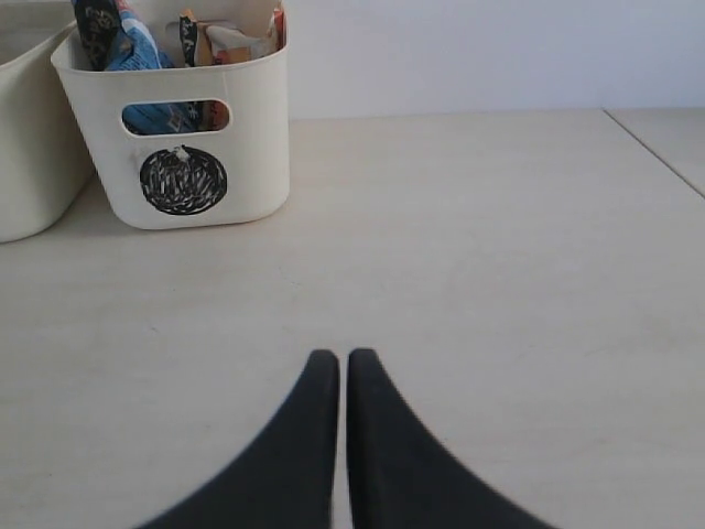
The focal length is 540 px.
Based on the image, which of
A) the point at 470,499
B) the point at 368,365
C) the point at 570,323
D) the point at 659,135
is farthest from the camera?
the point at 659,135

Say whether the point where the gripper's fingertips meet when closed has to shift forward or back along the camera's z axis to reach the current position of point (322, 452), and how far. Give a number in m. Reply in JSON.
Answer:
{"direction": "back", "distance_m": 0.044}

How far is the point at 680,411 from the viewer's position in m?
0.315

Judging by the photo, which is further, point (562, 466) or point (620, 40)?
point (620, 40)

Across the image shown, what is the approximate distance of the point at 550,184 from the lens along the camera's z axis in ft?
1.738

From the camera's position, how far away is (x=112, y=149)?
0.417 m

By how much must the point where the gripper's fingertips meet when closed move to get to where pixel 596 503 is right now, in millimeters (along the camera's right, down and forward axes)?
(122, 98, 152)

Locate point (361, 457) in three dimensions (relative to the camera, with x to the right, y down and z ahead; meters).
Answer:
(0.002, 0.032, 0.080)

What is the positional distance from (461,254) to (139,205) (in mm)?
267

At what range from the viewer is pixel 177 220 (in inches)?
18.13

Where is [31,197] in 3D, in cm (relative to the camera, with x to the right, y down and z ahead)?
(-26.1, -3.6, 44.8)

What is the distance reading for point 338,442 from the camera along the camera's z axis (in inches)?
3.81

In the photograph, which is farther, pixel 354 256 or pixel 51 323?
pixel 354 256

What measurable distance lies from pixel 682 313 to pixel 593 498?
0.173 m

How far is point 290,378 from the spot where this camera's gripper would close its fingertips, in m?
0.227

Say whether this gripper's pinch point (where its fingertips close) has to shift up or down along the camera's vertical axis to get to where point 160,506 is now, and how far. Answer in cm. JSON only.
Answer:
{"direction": "down", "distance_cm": 10.0}

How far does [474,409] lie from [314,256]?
0.593ft

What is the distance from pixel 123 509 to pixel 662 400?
0.303 m

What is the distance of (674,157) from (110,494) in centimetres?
58.9

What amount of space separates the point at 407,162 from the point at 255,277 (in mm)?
231

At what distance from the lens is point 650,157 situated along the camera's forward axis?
0.575 m

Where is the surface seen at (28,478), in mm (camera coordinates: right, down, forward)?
(-169, 124, 286)

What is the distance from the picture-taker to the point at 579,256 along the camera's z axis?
436 millimetres

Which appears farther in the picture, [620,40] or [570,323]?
[620,40]

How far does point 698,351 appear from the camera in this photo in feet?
1.158

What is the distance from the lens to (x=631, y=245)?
0.447 meters

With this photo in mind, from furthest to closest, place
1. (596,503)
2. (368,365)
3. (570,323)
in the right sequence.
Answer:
(570,323) → (596,503) → (368,365)
